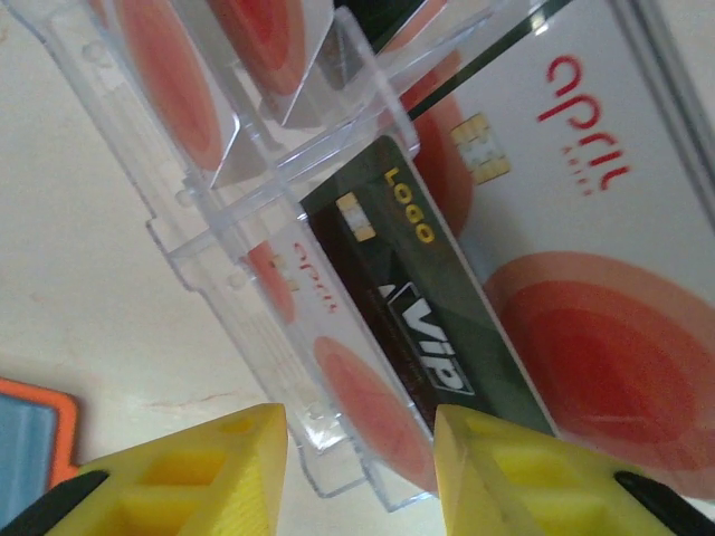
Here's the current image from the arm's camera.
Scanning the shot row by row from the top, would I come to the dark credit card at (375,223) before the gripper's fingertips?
Yes.
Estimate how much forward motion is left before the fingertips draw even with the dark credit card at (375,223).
Still 21 mm.
